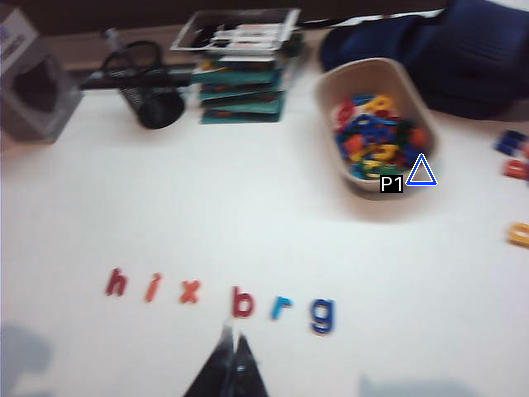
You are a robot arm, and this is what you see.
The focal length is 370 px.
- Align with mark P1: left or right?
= right
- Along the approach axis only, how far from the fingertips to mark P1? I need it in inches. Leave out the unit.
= 11.3
